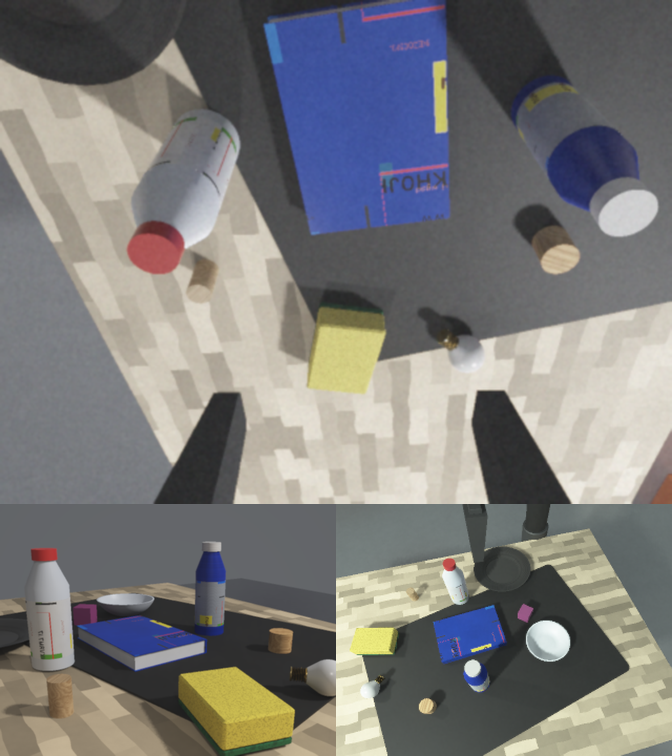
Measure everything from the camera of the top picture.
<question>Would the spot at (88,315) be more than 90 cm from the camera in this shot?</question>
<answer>Yep</answer>
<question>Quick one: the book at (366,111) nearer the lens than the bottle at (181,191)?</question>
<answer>Nope</answer>
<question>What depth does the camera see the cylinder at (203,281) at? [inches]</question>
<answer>18.3 in from the camera.</answer>
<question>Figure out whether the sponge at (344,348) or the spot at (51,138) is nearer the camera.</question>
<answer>The spot at (51,138) is nearer the lens.</answer>
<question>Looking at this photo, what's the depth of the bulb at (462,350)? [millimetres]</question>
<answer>Around 520 mm.</answer>
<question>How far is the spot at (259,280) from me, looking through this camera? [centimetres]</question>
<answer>Roughly 50.6 cm.</answer>
